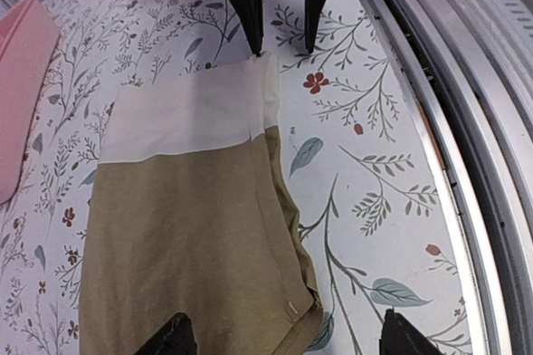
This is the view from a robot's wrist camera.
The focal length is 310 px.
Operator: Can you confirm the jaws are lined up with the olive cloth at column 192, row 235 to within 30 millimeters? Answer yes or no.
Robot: No.
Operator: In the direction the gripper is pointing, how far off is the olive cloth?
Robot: Roughly 89 millimeters.
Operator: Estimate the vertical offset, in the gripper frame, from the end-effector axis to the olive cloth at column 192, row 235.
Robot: 27 millimeters down.
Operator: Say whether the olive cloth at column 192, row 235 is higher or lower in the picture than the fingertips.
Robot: Higher.
